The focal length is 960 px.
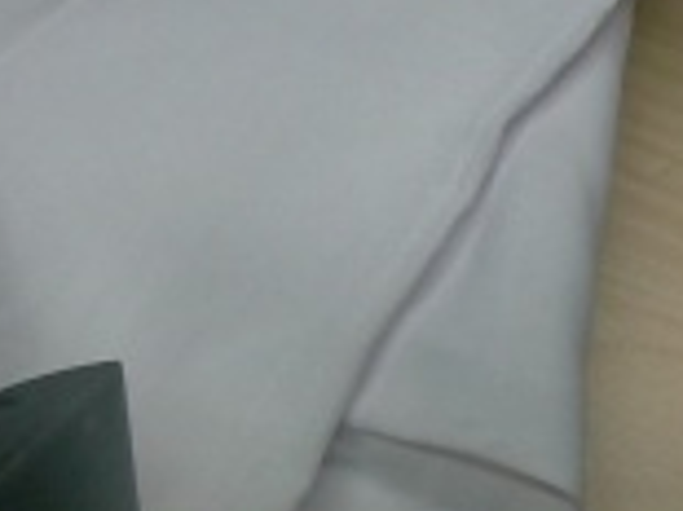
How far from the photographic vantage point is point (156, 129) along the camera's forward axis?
0.585ft

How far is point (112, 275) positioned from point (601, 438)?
8.3cm

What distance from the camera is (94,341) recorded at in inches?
6.03

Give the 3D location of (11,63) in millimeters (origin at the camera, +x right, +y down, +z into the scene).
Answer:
(-59, -34, 191)

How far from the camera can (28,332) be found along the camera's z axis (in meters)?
0.156

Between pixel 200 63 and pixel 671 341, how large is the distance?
0.327 ft

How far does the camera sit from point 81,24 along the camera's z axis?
0.195m

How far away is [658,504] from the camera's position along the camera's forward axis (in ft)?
0.477

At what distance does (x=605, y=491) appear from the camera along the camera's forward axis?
0.484ft

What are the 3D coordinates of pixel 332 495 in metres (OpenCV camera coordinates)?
(-0.001, 0.033, 0.132)

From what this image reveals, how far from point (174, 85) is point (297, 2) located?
29mm

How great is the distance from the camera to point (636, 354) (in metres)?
0.161

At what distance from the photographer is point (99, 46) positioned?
0.191m

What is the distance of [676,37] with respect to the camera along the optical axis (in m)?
0.204

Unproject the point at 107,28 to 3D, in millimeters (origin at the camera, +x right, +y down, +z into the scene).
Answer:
(-42, -42, 194)
